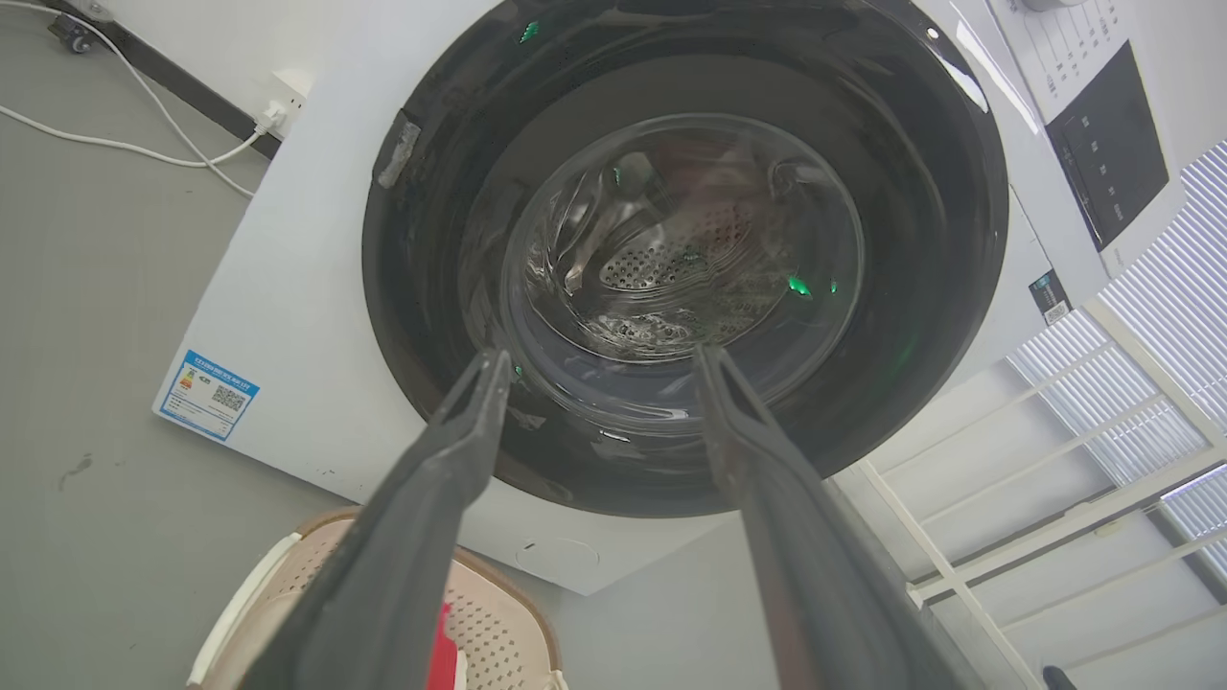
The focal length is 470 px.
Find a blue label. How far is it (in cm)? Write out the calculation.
Pixel: (208, 396)
Endpoints: (172, 380), (241, 415)
Span in pixels = √((241 − 172)² + (415 − 380)²) = 77 px
True span ≈ 7.3 cm
Depth = focal length × true span / span in pixels = 470 × 7.3 / 77 = 44.6 cm
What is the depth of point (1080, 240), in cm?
40.8
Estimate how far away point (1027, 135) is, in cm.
35.2
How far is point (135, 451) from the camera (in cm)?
47.3
